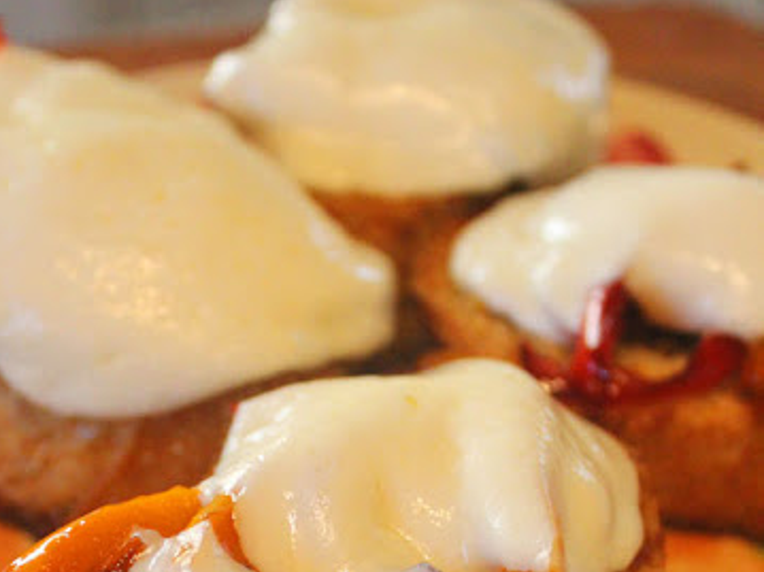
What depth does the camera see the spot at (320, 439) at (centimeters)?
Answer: It's roughly 21.0 centimeters from the lens.
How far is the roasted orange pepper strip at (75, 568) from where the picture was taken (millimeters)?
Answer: About 204 millimeters from the camera.
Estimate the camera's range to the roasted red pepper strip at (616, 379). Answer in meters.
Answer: About 0.264 meters.
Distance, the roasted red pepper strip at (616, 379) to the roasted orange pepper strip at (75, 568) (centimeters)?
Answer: About 9.1 centimeters apart.
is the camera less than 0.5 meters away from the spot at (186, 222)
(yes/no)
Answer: yes
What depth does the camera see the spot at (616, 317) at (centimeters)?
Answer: 26.6 centimeters or so.
